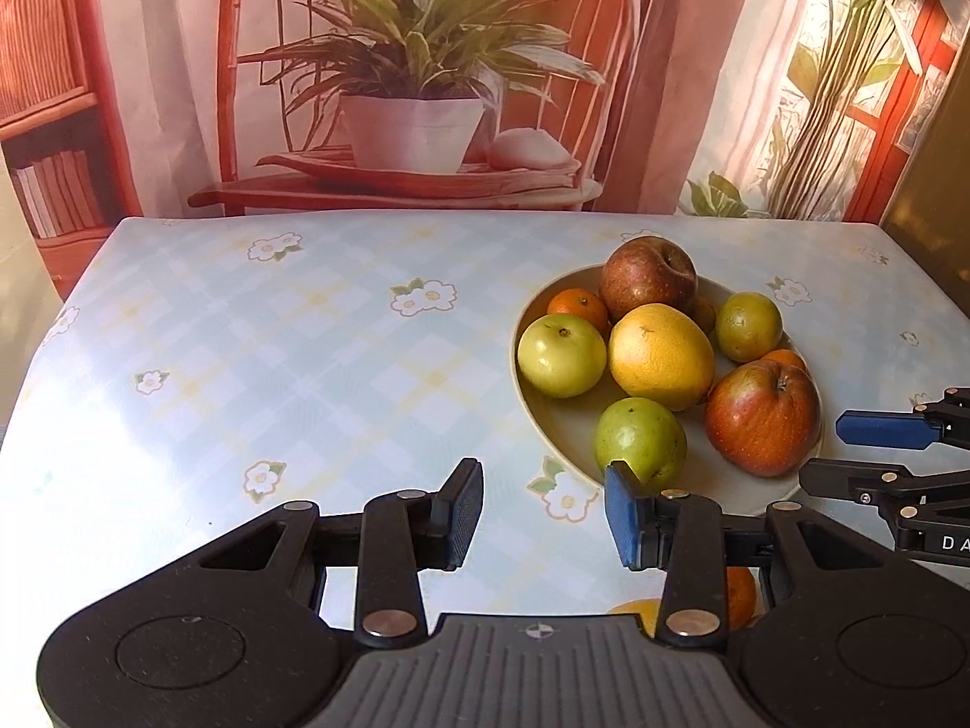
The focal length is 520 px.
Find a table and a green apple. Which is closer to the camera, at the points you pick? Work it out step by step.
Table: pixel (276, 366), depth ~ 28.2 cm
Green apple: pixel (641, 442), depth ~ 23.1 cm
Compare the depths: 23.1 < 28.2
Closer to the camera: green apple
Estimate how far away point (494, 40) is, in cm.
41.3
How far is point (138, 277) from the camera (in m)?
0.315
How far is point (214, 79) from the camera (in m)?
0.373
